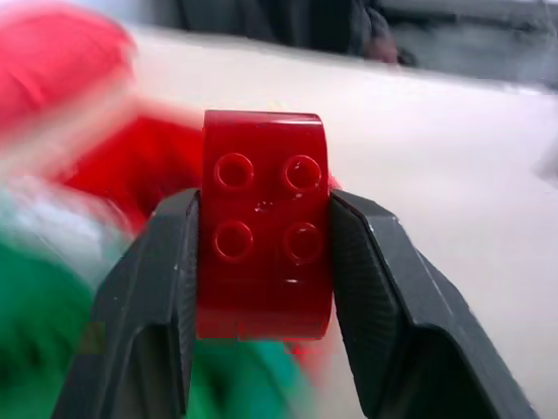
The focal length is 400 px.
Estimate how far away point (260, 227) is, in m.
0.093
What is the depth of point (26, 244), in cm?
20.7
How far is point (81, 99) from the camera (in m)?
0.506
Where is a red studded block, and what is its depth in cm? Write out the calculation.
Position in the image: (265, 227)
Edges: (263, 337), (269, 112)
Span in pixels = sqrt((269 - 263)^2 + (337 - 112)^2) = 225 px
Physical span ≈ 5.5 cm
Depth = focal length * physical span / span in pixels = 400 * 5.5 / 225 = 9.8 cm
